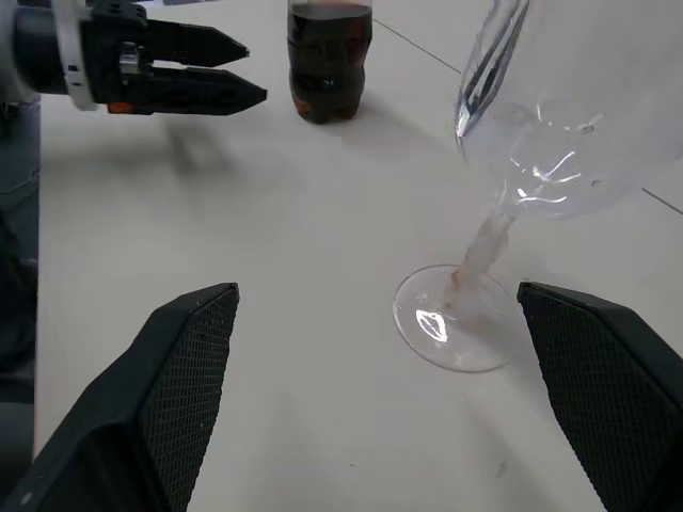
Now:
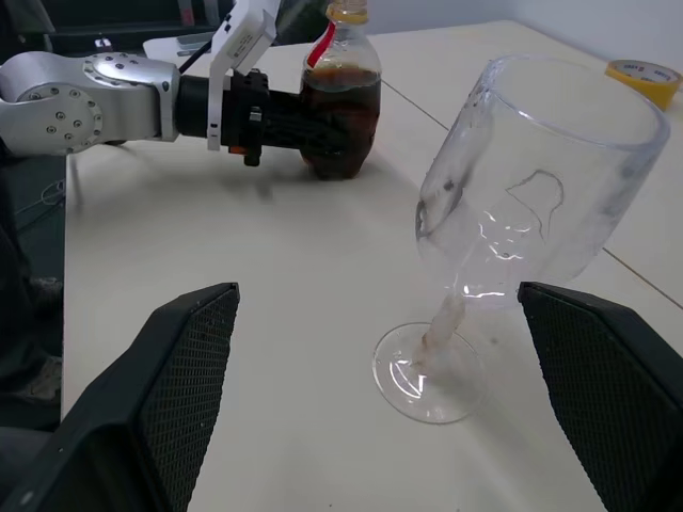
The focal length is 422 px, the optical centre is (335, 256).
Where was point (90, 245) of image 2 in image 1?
[70, 198]
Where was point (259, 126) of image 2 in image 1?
moved
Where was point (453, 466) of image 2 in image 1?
[492, 416]
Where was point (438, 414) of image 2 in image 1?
[466, 361]
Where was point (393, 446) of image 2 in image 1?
[422, 397]
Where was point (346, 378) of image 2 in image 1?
[364, 326]
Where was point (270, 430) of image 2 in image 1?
[281, 384]
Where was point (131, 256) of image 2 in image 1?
[117, 207]
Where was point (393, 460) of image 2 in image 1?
[423, 412]
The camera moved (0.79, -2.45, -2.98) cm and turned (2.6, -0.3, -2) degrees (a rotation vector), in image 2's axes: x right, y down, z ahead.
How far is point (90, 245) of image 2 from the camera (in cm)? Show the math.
Match in image 1: (70, 198)
Lens distortion: small
Without the rotation = (70, 198) rotated by (-2.6, 0.3, 2) degrees = (76, 208)
Shift in y = 208 − 245 = -37 px
Pixels from centre = 208 − 256 = -48 px
Depth = (focal length × move down − pixels from centre × move ahead) / shift = (422 × (-2.45) − (-48) × (-2.98)) / (-37) = (-1033.9 − 143.04) / (-37) = -1176.94 / (-37) = 31.8 cm
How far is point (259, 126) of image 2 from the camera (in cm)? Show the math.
Match in image 1: it moved, so can't triangulate
Depth ≈ 32.2 cm
